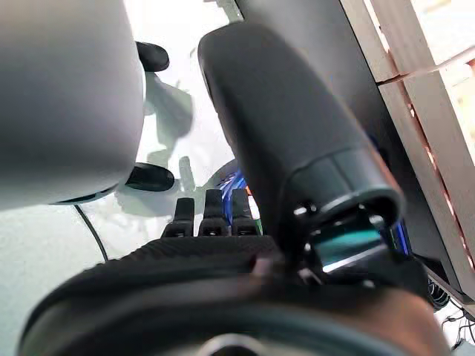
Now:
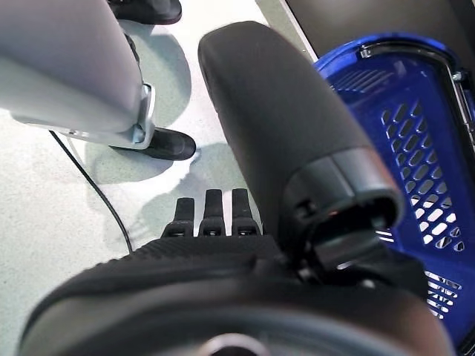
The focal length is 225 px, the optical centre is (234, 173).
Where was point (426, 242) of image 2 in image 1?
hidden
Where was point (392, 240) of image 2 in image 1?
hidden
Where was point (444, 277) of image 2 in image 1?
hidden
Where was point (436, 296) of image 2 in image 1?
hidden
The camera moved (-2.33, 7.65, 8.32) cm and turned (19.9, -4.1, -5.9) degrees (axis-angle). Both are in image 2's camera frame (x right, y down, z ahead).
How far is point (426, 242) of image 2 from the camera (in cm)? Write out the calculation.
Match in image 1: hidden, so can't triangulate
Estimated depth: about 41.9 cm
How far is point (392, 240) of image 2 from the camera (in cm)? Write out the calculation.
Match in image 1: hidden, so can't triangulate
Estimated depth: about 47.9 cm
